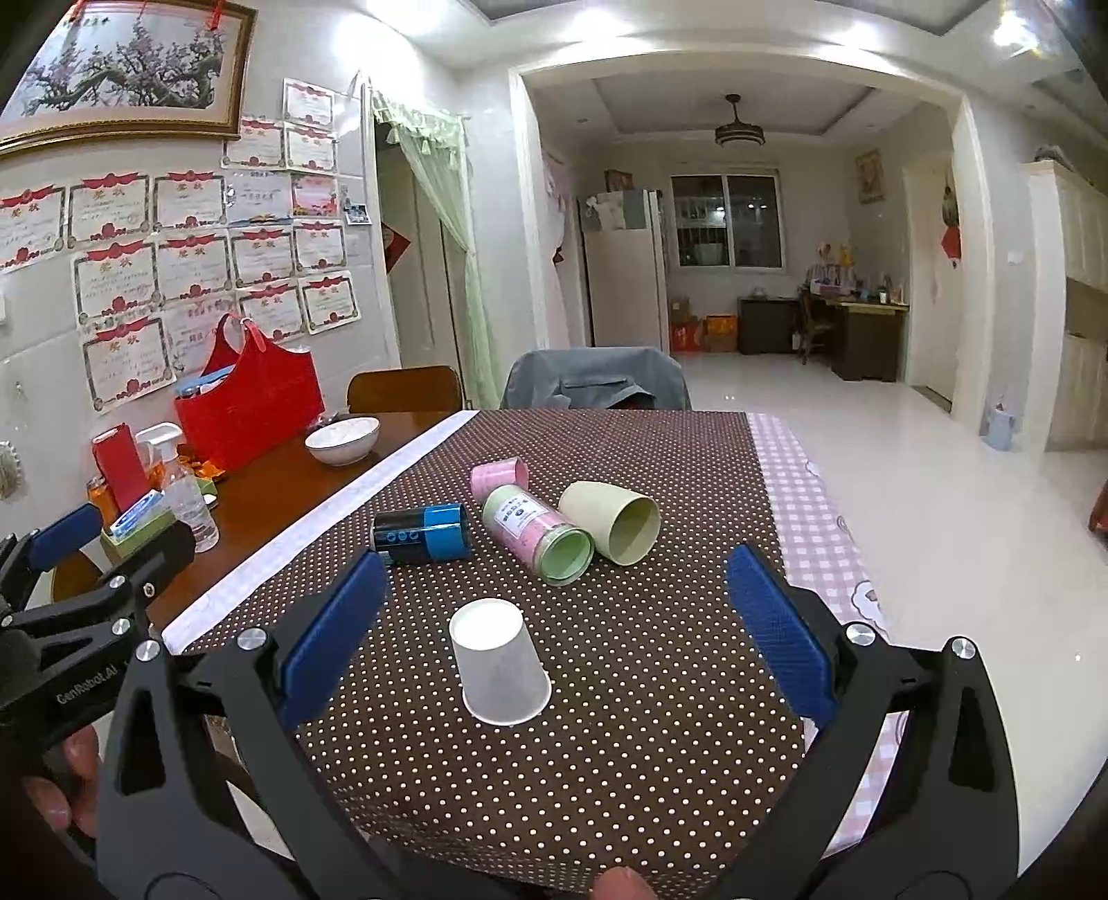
> To place a cup beside the pale green cup at <606, 511> on the side away from the blue-black can at <433, 532>, should it go right or left of the pale green cup at <606, 511> in the image? Return JSON.
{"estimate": "right"}
> To slide the pale green cup at <606, 511> horizontally in the image until it touches the blue-black can at <433, 532>, which way does the pale green cup at <606, 511> move, left or right? Return JSON.
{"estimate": "left"}
